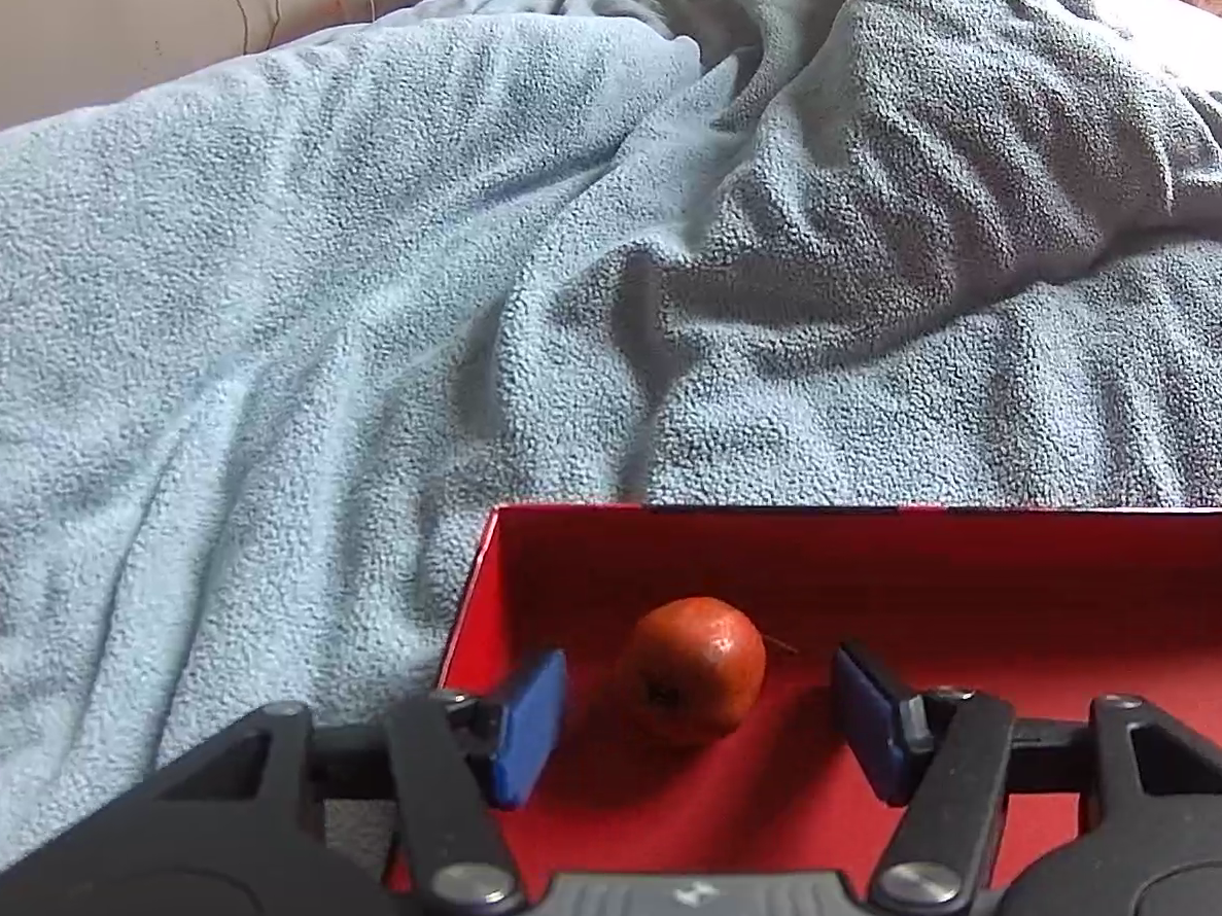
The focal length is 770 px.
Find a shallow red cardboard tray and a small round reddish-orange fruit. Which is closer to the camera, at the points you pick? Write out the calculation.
Shallow red cardboard tray: at (1100, 565), depth: about 16.8 cm
Small round reddish-orange fruit: at (693, 683), depth: about 13.3 cm
Compare the depths: 13.3 < 16.8
Closer: small round reddish-orange fruit
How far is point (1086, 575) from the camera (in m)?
0.17
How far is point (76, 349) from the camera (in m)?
0.18
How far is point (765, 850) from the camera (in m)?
0.14
